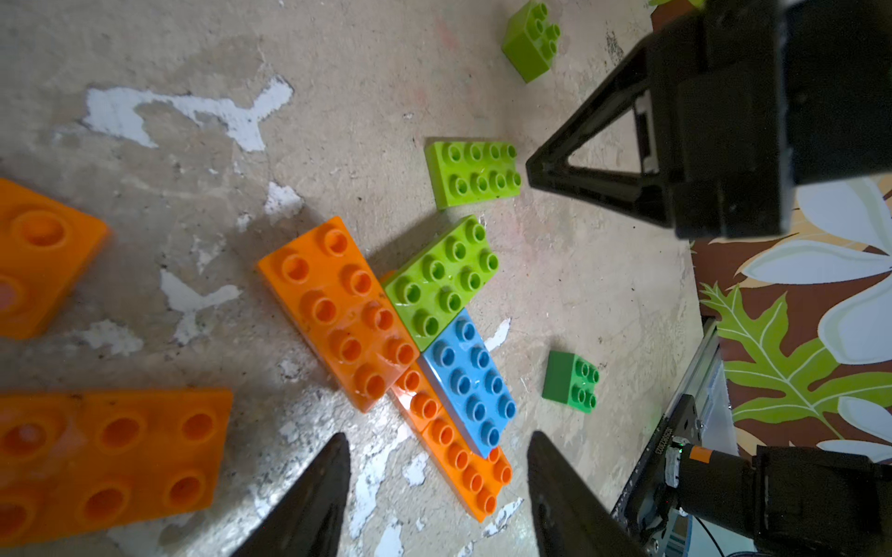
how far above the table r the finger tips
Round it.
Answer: I'd estimate 5 cm.
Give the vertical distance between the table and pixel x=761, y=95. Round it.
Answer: It's 12 cm up.
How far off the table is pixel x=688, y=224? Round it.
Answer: Its height is 10 cm.
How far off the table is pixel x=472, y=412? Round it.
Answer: It's 2 cm up.
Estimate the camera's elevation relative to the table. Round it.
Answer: The camera is at 13 cm.
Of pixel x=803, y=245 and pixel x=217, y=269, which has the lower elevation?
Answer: It's pixel x=217, y=269.
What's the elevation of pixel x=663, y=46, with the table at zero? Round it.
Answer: It's 10 cm up.
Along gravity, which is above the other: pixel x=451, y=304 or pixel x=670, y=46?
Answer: Pixel x=670, y=46 is higher.
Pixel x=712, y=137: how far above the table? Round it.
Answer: Its height is 11 cm.
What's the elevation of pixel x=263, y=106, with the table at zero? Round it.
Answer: It's 0 cm up.
